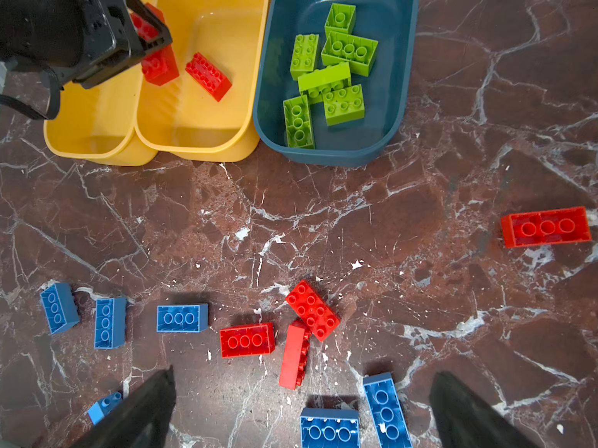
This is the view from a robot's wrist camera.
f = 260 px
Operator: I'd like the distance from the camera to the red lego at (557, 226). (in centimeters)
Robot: approximately 25.9 centimeters
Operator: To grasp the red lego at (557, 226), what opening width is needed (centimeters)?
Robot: approximately 3.1 centimeters
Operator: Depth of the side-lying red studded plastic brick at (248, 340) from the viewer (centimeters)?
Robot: approximately 32.3 centimeters
